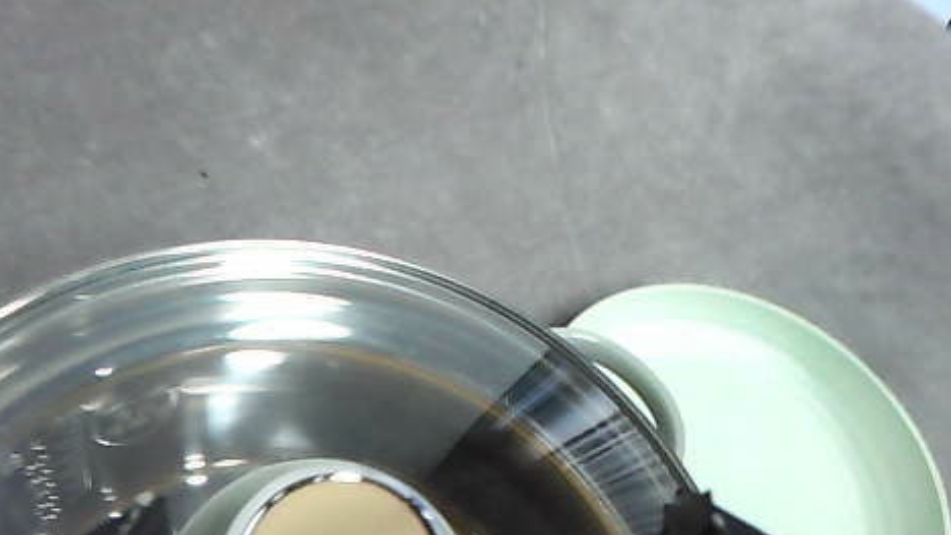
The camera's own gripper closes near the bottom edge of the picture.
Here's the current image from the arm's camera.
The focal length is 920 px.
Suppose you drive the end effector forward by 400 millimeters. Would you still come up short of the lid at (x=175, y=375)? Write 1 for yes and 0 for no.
0
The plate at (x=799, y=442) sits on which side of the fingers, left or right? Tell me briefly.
It's right for the plate at (x=799, y=442).
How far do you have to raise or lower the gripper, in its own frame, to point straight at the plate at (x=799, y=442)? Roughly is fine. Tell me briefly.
Move 143 millimeters down.
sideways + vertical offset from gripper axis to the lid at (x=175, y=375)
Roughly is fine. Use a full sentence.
It's 74 millimeters left and 37 millimeters down in the gripper's frame.
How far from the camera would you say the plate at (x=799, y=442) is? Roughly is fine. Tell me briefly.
470 millimeters, roughly.
